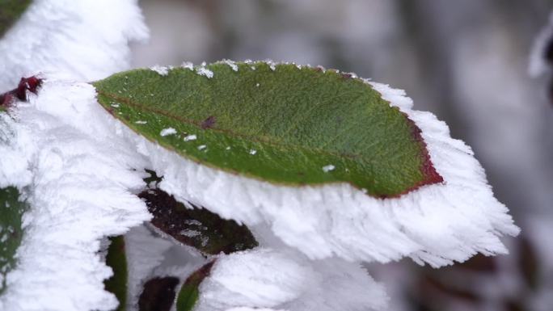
what is distance of the green leaf near x=276, y=125 to the camera
(Unit: centimeters) No need to be exact. Reply in plain English.
Answer:
The estimated depth of the green leaf near x=276, y=125 from the camera is 16 cm.
From the image, estimate how long the green leaf near x=276, y=125 really is. (Unit: centimeters) No need to be exact. Reply in plain English.
Answer:
Measured along its longest side, the green leaf near x=276, y=125 is about 5 cm.
Please check if the green leaf near x=276, y=125's width goes beyond 0.75 cm.
Answer:
yes
